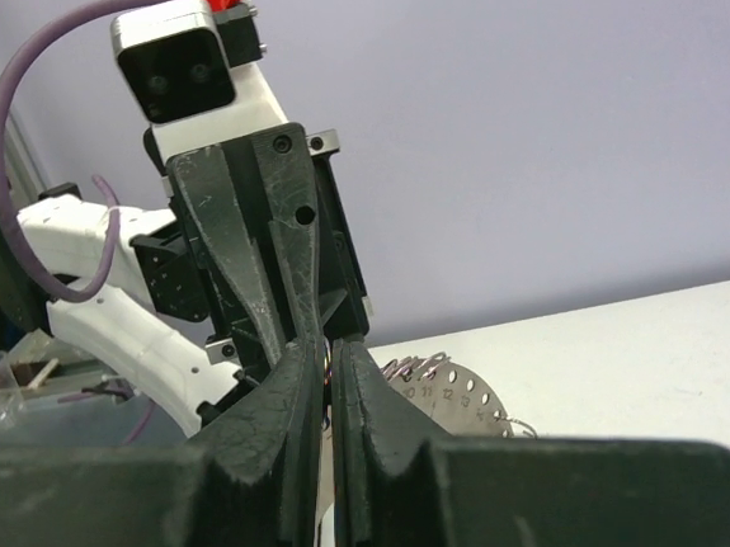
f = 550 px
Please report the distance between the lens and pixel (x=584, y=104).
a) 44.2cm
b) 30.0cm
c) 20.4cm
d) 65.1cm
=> d
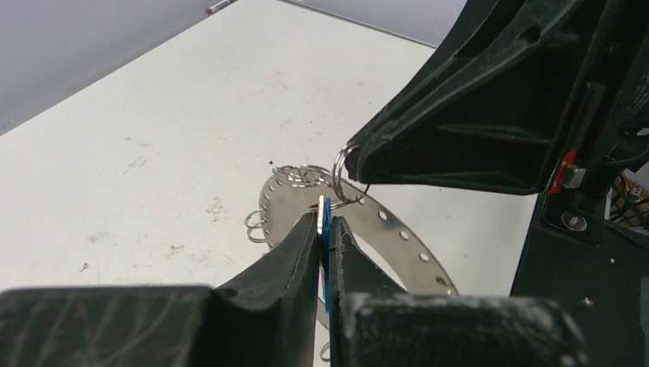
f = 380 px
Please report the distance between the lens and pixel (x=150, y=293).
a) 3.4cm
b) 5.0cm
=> a
